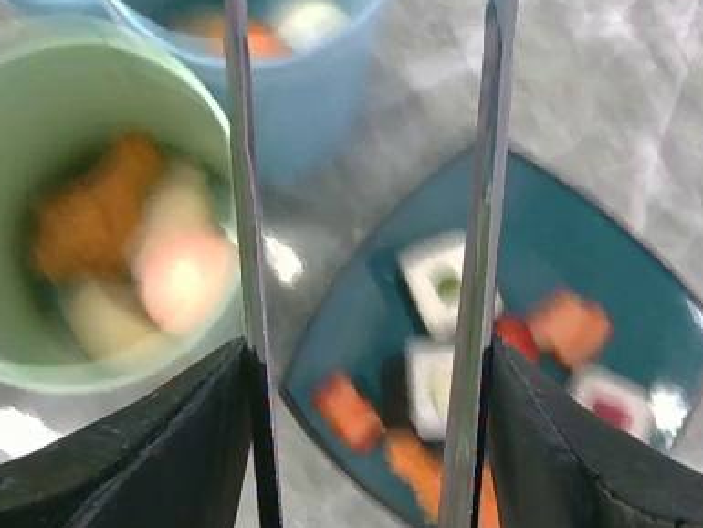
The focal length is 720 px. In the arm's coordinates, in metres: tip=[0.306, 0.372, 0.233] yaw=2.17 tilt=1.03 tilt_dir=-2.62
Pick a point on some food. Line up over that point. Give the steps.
Food: at (349, 413)
Going straight down, the gripper lands at: (336, 370)
Offset right in the picture ≈ 0.006 m
Offset up in the picture ≈ -0.020 m
Picture right, in the arm's axes = (cos(yaw), sin(yaw)) = (cos(2.17), sin(2.17)) = (-0.564, 0.826)
Picture up, in the arm's axes = (-sin(yaw), cos(yaw)) = (-0.826, -0.564)
Move = offset right · picture right + offset up · picture up = 0.006 · (-0.564, 0.826) + (-0.020) · (-0.826, -0.564) = (0.013, 0.016) m
New position = tip + move = (0.306, 0.372) + (0.013, 0.016) = (0.319, 0.388) m
Distance to move = √(0.013² + 0.016²) = 0.021 m
Lined up before the move (within 0.02 m)? 0.021 ≥ 0.02, so no
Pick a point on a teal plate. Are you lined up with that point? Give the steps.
Teal plate: at (559, 240)
Going straight down, the gripper lands at: (336, 370)
Offset right in the picture ≈ 0.115 m
Offset up in the picture ≈ 0.067 m
Picture right, in the arm's axes = (cos(yaw), sin(yaw)) = (cos(2.17), sin(2.17)) = (-0.564, 0.826)
Picture up, in the arm's axes = (-sin(yaw), cos(yaw)) = (-0.826, -0.564)
Move = offset right · picture right + offset up · picture up = 0.115 · (-0.564, 0.826) + 0.067 · (-0.826, -0.564) = (-0.120, 0.057) m
New position = tip + move = (0.306, 0.372) + (-0.120, 0.057) = (0.186, 0.429) m
Distance to move = √((-0.120)² + 0.057²) = 0.133 m
Lined up (within 0.02 m)? 0.133 ≥ 0.02, so no
